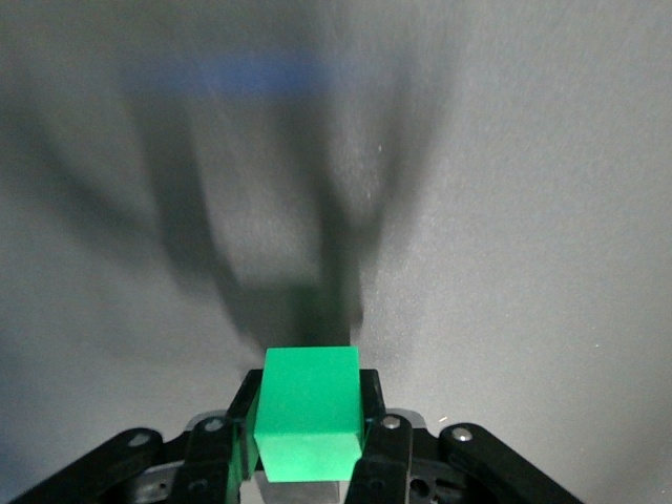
[request] Does the green cube at (309, 427) fit in 1 cm of space side to side? Answer in JSON.
[reply] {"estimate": false}
